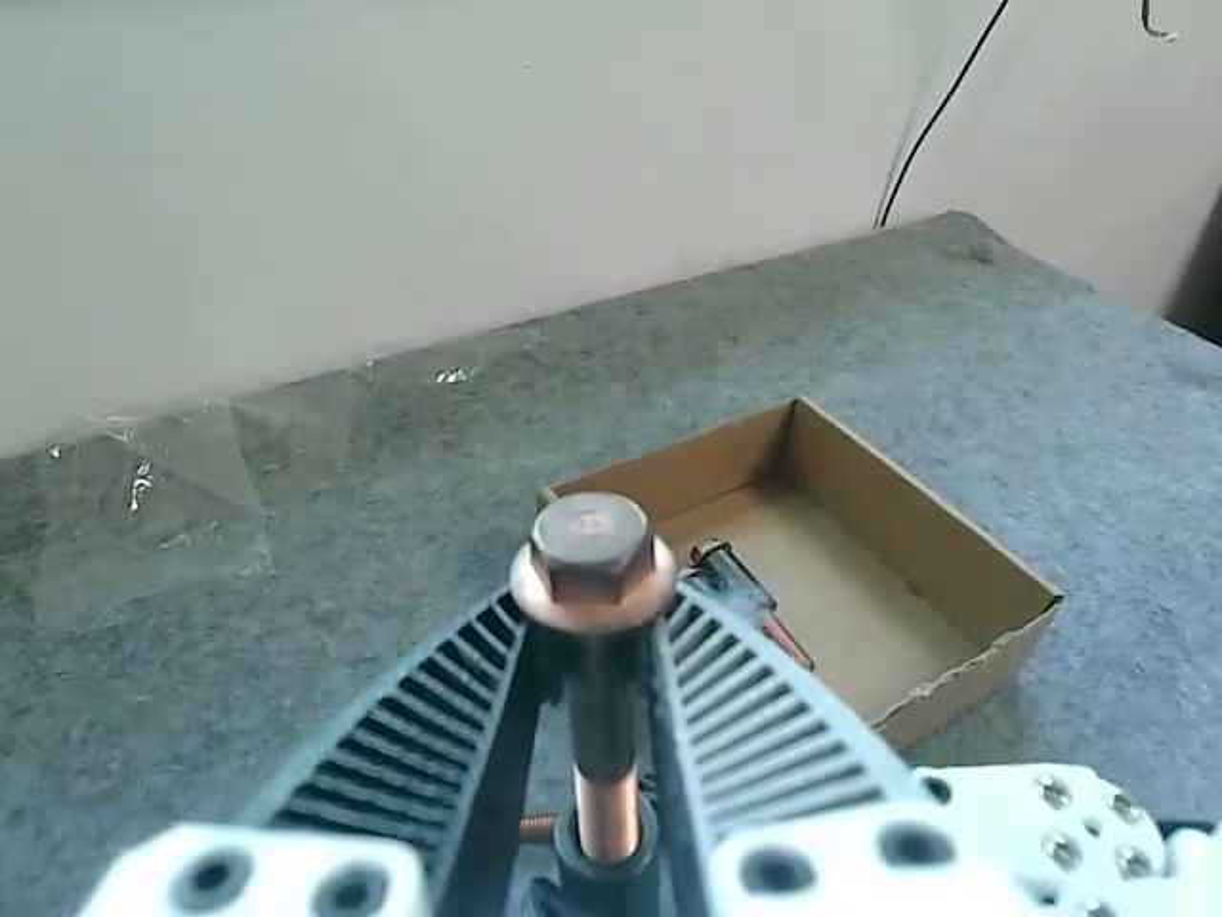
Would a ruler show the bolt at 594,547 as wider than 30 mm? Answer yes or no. No.
